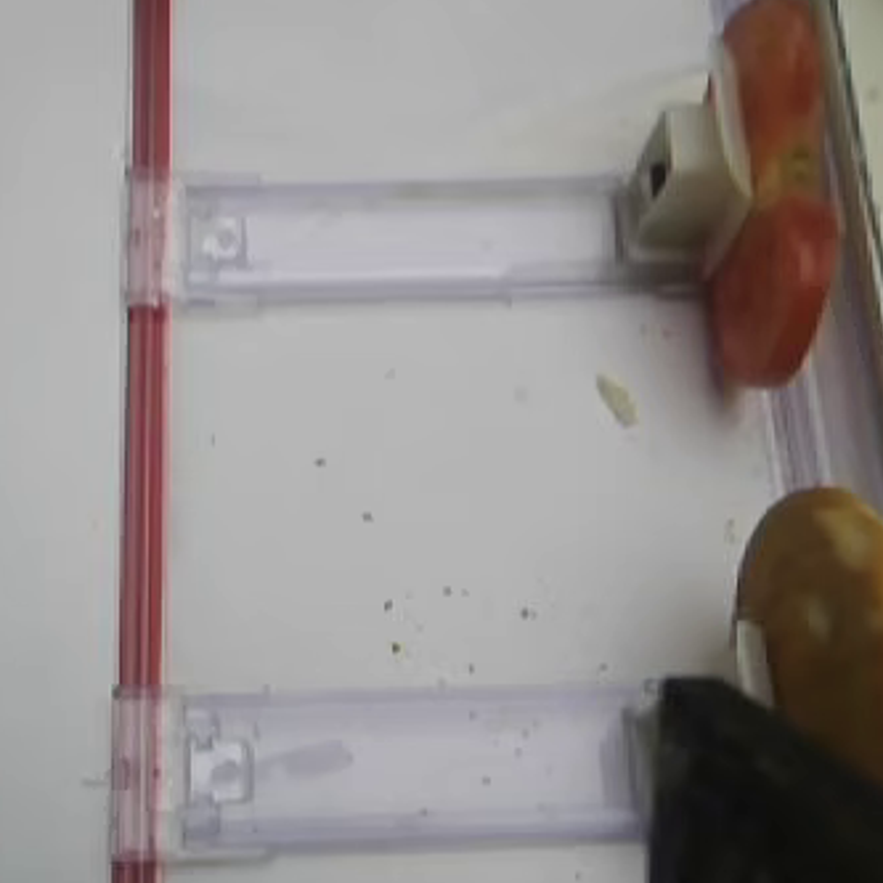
[request] Tell me which way, left or right, the TCP should go for the tomato slice at [767, 290]. Answer in a sentence.
[reply] The tomato slice at [767, 290] is positioned to the gripper's right.
[request] What's the distance to the tomato slice at [767, 290] from the camera position? Answer in a sentence.
[reply] From where the picture was taken, the tomato slice at [767, 290] is about 11.7 inches away.
